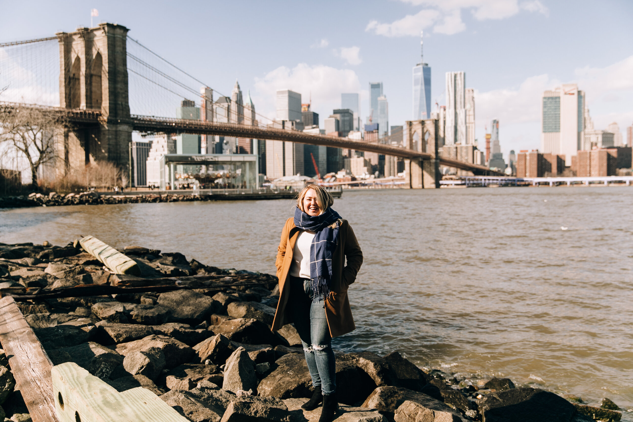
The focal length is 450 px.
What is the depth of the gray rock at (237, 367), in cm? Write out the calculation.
Endpoints: (236, 349), (236, 394)
Real span ≈ 33.5 cm
Span in the image = 394 - 349 = 45 px
Depth = focal length × real span / span in the image = 450 × 33.5 / 45 = 335.0 cm
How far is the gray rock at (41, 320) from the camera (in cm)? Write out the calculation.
Endpoints: (29, 324), (56, 321)
Real span ≈ 25.4 cm
Span in the image = √((56 - 29)² + (324 - 321)²) = 27 px
Depth = focal length × real span / span in the image = 450 × 25.4 / 27 = 423.3 cm
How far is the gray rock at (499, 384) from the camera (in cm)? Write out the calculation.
Endpoints: (484, 385), (515, 386)
Real span ≈ 29.2 cm
Span in the image = √((515 - 484)² + (386 - 385)²) = 31 px
Depth = focal length × real span / span in the image = 450 × 29.2 / 31 = 423.9 cm
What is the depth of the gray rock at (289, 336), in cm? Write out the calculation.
Endpoints: (283, 325), (300, 344)
Real span ≈ 29.3 cm
Span in the image = √((300 - 283)² + (344 - 325)²) = 25 px
Depth = focal length × real span / span in the image = 450 × 29.3 / 25 = 527.4 cm
